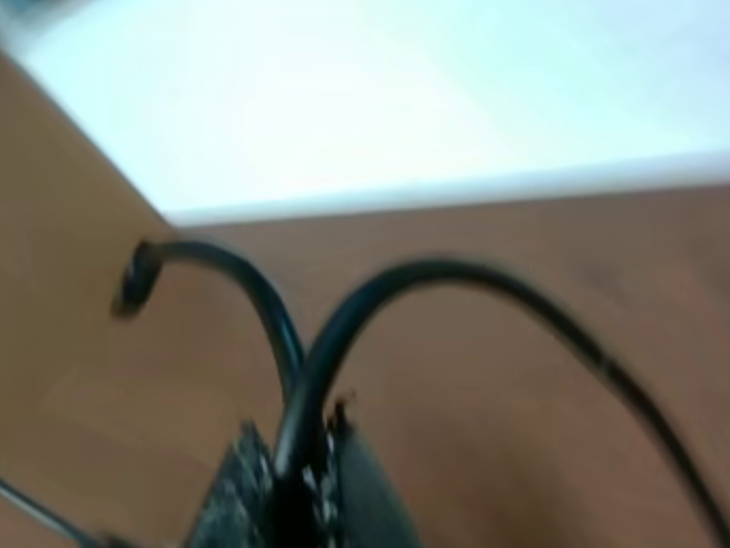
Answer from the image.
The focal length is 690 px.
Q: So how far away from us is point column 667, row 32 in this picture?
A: About 51.3 cm.
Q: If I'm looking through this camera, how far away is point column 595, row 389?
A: Roughly 50.9 cm from the viewpoint.
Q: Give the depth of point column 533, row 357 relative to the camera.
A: Close to 55.3 cm.
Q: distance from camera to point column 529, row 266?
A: 61.8 cm.
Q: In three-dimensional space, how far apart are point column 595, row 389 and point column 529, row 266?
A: About 14.0 cm apart.
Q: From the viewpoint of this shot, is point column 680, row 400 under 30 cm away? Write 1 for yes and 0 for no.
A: 0
